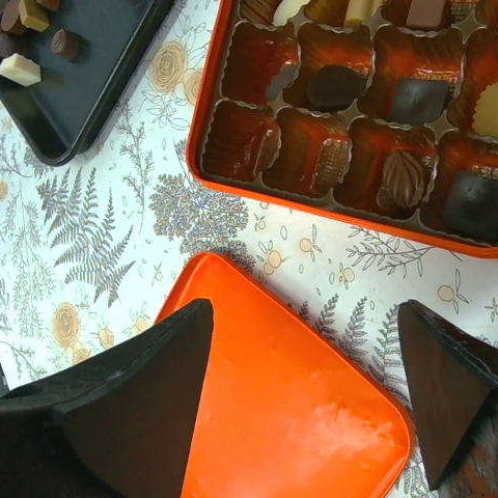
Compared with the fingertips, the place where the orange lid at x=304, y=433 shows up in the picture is lower.
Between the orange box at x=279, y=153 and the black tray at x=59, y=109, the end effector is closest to the orange box.
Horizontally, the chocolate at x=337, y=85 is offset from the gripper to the right.
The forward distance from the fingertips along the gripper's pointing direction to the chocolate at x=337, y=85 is 14 centimetres.
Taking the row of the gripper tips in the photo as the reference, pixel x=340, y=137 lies above it.
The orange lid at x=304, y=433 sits 15 centimetres from the gripper's fingertips.
